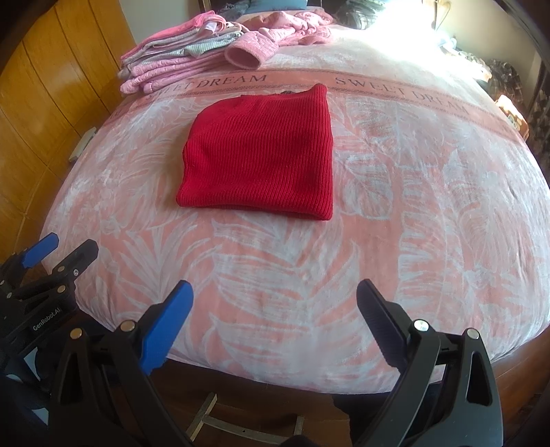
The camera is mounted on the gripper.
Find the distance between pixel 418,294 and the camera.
19.6 centimetres
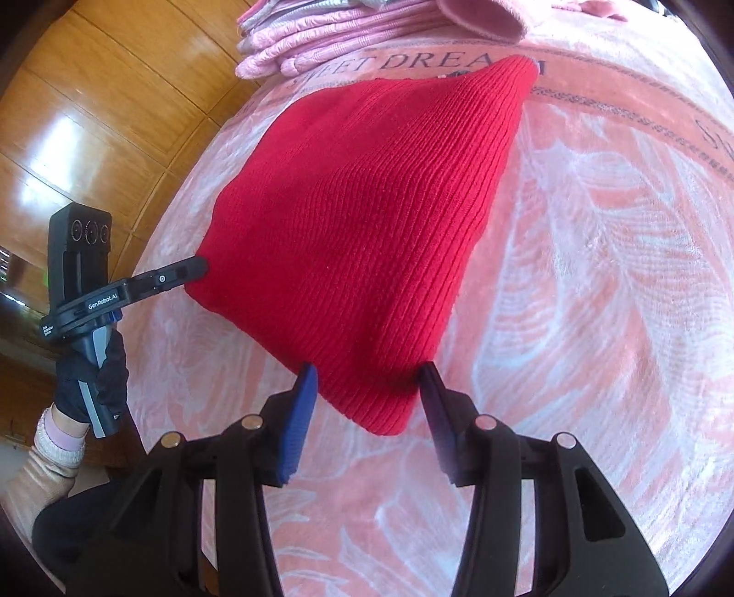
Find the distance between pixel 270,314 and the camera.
14.9 centimetres
